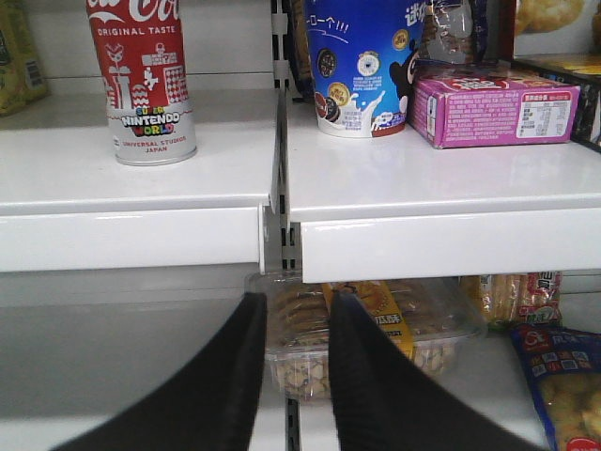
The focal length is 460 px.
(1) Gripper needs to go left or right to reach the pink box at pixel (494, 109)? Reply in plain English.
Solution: To bring the tool in line with the pink box at pixel (494, 109), nudge it right.
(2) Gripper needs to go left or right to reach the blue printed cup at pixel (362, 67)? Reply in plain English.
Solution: To bring the tool in line with the blue printed cup at pixel (362, 67), nudge it right.
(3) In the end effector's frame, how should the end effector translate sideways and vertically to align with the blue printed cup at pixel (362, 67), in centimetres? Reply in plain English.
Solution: The sideways and vertical offset from the gripper's axis to the blue printed cup at pixel (362, 67) is 4.4 centimetres right and 5.0 centimetres up.
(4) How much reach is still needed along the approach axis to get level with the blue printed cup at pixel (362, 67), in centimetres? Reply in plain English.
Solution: Counting only the direction the gripper points, the blue printed cup at pixel (362, 67) is ahead of the jaw tips by 22.3 centimetres.
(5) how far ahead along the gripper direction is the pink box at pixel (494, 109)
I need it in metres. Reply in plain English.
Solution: The fingertips would come level with the pink box at pixel (494, 109) after a forward move of 0.189 metres.
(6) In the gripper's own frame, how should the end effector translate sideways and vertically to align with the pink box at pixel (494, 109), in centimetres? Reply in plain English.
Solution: To line the gripper up with the pink box at pixel (494, 109) in its own frame, it should move 12.2 centimetres right and 2.7 centimetres up.
